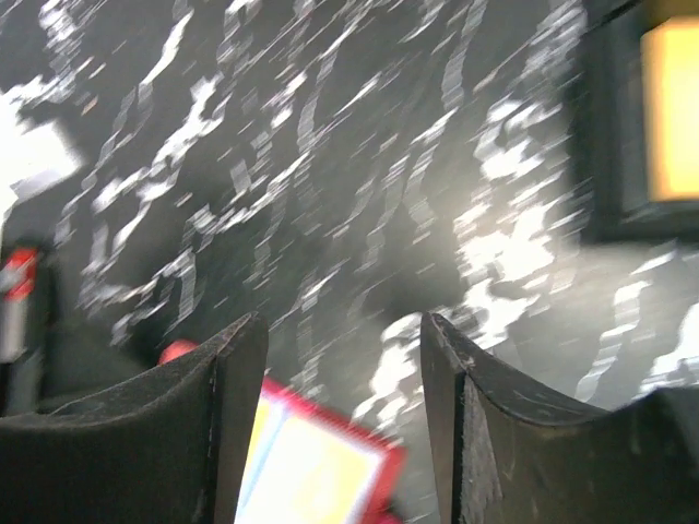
the spot at pixel x=99, y=403 distance from viewpoint:
0.08 meters
measured distance the spot at pixel x=355, y=469 to the spot at pixel x=583, y=117:
0.23 meters
viewer distance to the spot at pixel x=522, y=275:
0.26 meters
